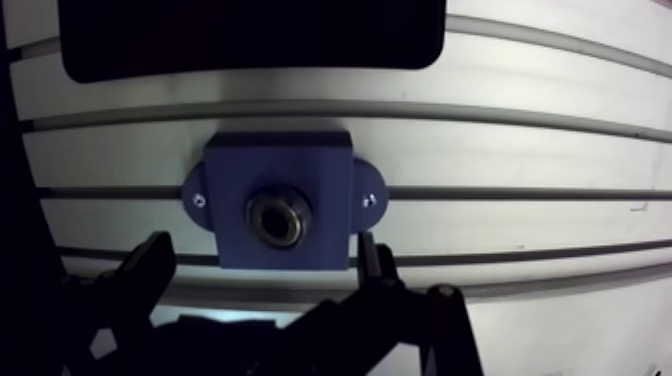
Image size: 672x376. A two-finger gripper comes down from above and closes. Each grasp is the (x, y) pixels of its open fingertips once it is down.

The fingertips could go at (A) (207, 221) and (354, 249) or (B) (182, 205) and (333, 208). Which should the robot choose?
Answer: A

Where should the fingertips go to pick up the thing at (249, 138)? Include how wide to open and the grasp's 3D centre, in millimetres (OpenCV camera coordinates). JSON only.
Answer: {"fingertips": [[205, 200], [362, 200]], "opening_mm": 90, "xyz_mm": [-28, 1, 215]}

